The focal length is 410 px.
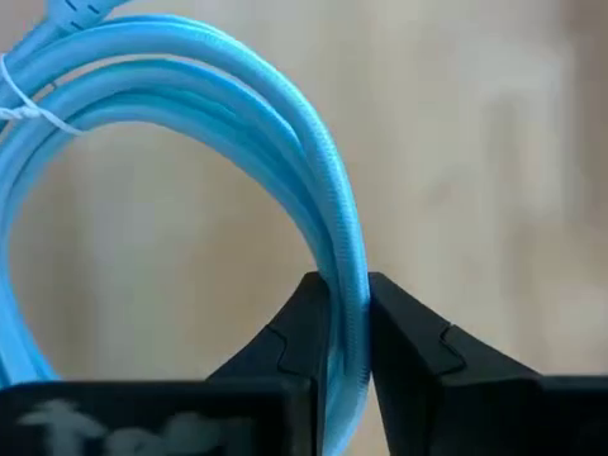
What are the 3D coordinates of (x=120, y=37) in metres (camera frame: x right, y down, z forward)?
(-0.042, -0.044, 0.095)

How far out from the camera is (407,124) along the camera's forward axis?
0.18 metres

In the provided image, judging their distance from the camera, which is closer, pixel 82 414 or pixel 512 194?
pixel 82 414

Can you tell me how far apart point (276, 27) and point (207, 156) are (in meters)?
0.06

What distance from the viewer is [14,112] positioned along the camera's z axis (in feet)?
0.32

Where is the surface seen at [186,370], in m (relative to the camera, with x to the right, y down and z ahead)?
(-0.044, 0.054, 0.156)

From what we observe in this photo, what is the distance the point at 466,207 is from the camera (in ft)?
0.60

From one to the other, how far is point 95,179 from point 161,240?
0.108 feet

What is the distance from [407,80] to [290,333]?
0.476 feet

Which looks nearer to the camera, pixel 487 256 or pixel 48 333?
pixel 48 333

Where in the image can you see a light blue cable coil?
(152,177)

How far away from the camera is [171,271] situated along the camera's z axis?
0.516ft

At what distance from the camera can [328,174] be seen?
0.09 meters

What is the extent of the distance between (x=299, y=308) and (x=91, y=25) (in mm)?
83

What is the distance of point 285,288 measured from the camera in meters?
0.17

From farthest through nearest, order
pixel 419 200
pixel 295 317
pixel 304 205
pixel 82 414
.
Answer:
pixel 419 200
pixel 304 205
pixel 295 317
pixel 82 414

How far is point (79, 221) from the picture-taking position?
0.502 ft

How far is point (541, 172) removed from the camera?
19.0 cm
